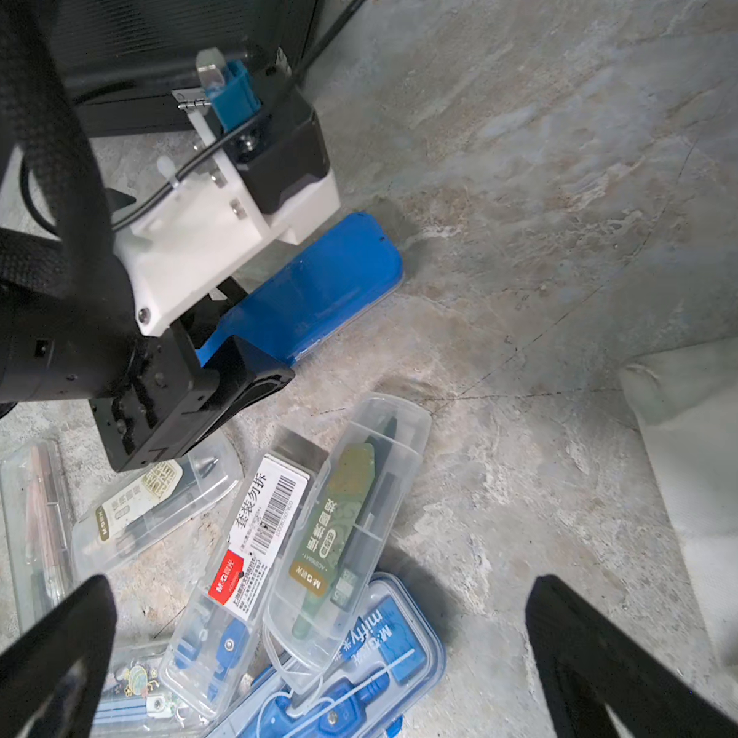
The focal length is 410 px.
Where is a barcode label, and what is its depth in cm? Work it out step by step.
Position in the image: (268, 505)
Opposite edges: (231, 527), (280, 547)
Size in pixels = √((280 - 231)² + (547 - 527)²) = 53 px
Actual size ≈ 3.0 cm
Distance from the camera = focal length · actual size / size in pixels = 410 · 3.0 / 53 = 23.2 cm
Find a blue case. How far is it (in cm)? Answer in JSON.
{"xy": [391, 662], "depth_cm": 19.4}
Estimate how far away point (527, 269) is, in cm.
23.3
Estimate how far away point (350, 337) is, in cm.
25.9
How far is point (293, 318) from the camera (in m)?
0.247
